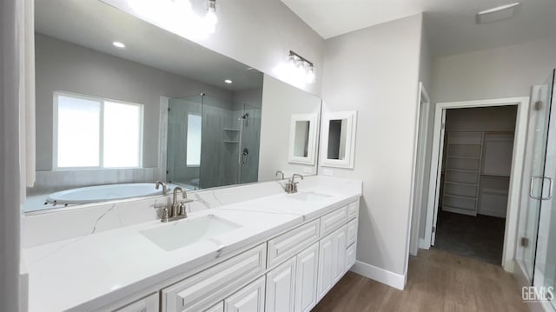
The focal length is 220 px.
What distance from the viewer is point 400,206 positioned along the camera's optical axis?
2.24 meters

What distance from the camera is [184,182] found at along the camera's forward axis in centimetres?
150

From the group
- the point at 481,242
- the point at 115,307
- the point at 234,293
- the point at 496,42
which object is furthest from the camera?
the point at 481,242

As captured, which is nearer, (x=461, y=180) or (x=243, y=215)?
(x=243, y=215)

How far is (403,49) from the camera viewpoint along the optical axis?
2.22 m

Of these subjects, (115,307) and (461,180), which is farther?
(461,180)

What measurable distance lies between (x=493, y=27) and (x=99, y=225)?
3.79 m

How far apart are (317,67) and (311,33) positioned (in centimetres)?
37

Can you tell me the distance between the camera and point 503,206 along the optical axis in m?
4.71

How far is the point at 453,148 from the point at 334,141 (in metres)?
4.25

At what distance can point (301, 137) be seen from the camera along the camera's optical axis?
2590mm

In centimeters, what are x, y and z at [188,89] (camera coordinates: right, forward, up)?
(-62, 154, 45)

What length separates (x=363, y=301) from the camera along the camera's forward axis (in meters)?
2.02

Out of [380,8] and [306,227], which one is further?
[380,8]

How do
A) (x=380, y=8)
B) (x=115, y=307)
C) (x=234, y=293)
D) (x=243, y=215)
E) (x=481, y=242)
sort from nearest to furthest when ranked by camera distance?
(x=115, y=307)
(x=234, y=293)
(x=243, y=215)
(x=380, y=8)
(x=481, y=242)

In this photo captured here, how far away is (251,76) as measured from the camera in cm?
189

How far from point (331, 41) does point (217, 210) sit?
7.78ft

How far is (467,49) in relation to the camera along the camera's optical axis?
2.85 metres

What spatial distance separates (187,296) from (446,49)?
3768 mm

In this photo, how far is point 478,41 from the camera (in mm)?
2652

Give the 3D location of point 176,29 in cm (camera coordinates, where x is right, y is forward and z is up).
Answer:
(-61, 136, 76)

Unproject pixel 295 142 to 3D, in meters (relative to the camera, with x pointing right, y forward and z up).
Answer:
(0.20, 2.51, 0.16)

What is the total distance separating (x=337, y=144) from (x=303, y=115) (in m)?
0.53
